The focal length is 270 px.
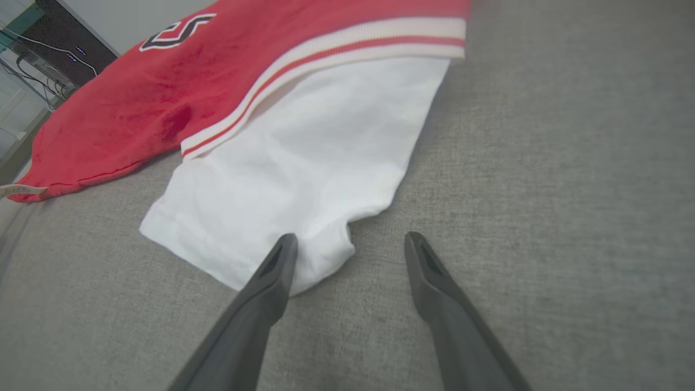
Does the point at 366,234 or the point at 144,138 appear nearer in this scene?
the point at 366,234

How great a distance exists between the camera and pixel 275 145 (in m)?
0.107

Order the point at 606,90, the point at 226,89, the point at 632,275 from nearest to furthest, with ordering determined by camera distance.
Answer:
the point at 632,275, the point at 606,90, the point at 226,89

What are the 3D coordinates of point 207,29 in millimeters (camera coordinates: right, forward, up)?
(-78, 148, 94)

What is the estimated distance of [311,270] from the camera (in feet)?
0.308

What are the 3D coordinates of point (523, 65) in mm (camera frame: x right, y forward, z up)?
(75, 110, 55)

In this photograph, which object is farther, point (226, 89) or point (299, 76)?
point (226, 89)

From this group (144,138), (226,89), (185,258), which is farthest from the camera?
(144,138)

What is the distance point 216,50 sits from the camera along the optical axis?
14.8 cm

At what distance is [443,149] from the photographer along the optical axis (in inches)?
4.07

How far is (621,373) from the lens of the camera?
0.193 feet

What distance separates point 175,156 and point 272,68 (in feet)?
0.325

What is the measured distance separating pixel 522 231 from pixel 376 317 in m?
0.052

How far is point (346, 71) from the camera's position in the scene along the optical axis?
0.099m

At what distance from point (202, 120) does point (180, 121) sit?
0.76 inches

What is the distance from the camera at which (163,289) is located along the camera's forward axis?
0.124 m

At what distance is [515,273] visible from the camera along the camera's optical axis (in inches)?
2.98

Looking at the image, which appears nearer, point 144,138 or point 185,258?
point 185,258

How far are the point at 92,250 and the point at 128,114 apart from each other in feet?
0.311

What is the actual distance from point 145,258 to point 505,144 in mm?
176

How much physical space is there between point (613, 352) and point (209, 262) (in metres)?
0.130

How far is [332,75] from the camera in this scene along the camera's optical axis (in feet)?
0.332

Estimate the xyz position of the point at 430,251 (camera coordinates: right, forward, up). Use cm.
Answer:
(2.6, 8.1, -1.7)
